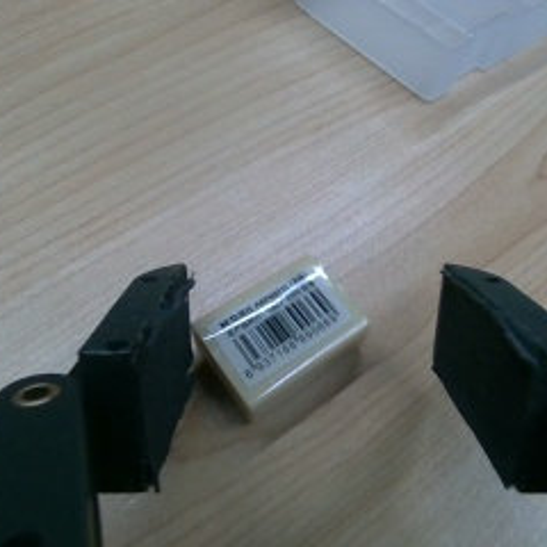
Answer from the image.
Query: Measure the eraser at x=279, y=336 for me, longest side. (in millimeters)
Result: At its longest, the eraser at x=279, y=336 measures roughly 32 millimeters.
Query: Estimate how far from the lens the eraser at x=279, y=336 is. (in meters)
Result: The distance between the lens and the eraser at x=279, y=336 is 0.103 meters.
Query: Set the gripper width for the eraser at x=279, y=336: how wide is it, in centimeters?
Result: Edge to edge, the eraser at x=279, y=336 spans 2.3 centimeters.
